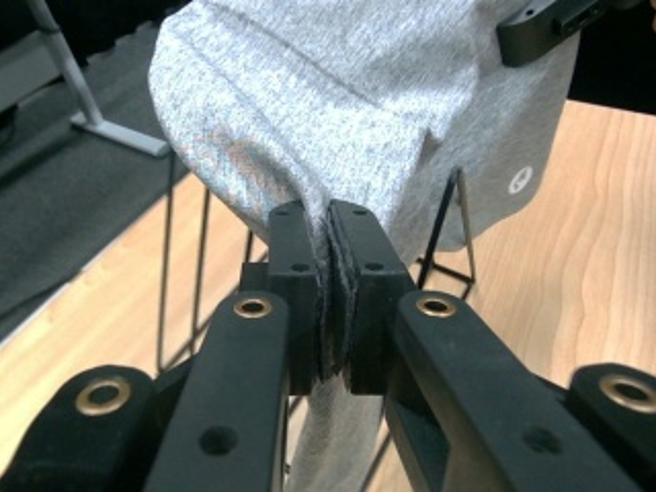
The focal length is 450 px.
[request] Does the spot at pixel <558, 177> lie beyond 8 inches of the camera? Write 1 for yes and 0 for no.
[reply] 1
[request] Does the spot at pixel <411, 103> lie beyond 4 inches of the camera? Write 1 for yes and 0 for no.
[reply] 1
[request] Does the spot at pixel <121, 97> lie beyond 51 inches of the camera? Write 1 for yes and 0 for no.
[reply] 1
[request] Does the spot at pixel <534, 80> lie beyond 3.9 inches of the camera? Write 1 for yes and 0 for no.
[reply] 1
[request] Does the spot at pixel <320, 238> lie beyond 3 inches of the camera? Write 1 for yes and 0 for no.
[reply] 1
